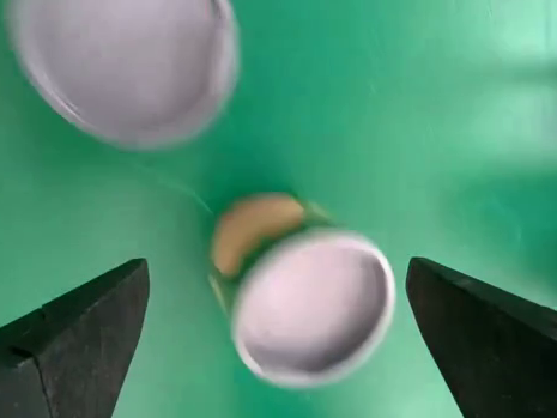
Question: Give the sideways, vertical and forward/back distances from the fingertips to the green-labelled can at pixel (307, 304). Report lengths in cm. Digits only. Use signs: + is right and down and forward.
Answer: [1.2, 3.2, 3.6]

